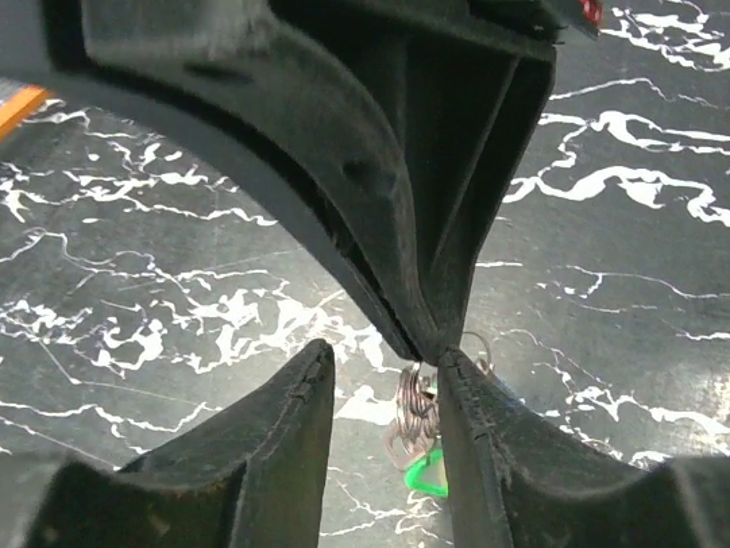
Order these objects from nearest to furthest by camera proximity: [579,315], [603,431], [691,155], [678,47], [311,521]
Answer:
[311,521] < [603,431] < [579,315] < [691,155] < [678,47]

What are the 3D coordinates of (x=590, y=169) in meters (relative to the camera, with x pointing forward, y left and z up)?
(0.312, -0.123, 0.057)

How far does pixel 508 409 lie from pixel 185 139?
2.69 inches

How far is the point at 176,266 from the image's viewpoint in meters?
0.35

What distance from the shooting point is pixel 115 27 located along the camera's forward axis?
0.06m

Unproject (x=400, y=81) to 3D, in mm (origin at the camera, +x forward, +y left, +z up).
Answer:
(83, -5, 27)

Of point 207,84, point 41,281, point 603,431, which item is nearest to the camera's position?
point 207,84

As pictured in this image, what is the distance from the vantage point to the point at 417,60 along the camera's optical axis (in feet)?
0.34

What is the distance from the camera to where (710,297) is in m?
0.26

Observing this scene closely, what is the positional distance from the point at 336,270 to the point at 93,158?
36.3cm

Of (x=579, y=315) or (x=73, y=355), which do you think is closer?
(x=579, y=315)

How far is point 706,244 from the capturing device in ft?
0.90

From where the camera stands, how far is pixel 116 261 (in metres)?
0.37

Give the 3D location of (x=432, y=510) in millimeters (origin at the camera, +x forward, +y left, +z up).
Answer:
(248, -29, -102)

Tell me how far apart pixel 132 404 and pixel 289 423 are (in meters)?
0.25

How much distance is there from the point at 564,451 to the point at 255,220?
29.9 cm

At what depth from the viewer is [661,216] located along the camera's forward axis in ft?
0.94

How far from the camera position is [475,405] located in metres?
0.10

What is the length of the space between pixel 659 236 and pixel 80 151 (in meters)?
0.39

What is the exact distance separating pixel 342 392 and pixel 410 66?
20.8 cm

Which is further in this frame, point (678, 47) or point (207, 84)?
point (678, 47)

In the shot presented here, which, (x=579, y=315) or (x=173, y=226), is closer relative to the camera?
(x=579, y=315)

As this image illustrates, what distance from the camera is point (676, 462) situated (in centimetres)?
3.2
